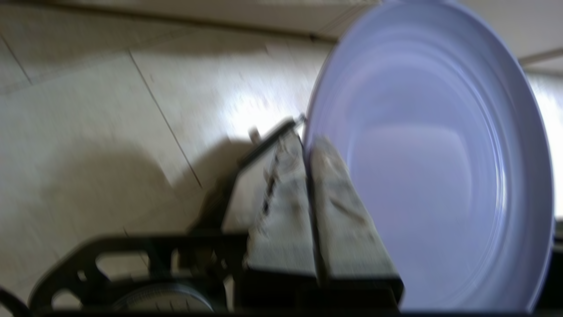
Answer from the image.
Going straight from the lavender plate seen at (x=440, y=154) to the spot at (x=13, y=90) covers 68.5 cm.
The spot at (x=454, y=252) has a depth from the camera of 18.1 cm.
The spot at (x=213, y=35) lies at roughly 64.8 cm from the camera.
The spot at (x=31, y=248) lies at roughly 53.7 cm from the camera.
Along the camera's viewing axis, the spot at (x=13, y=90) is 51.3 cm out.
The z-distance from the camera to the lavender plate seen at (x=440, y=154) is 18.2 cm.
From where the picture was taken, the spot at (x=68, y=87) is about 54.6 cm away.
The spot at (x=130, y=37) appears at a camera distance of 58.0 cm.
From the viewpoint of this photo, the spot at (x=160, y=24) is 60.1 cm away.
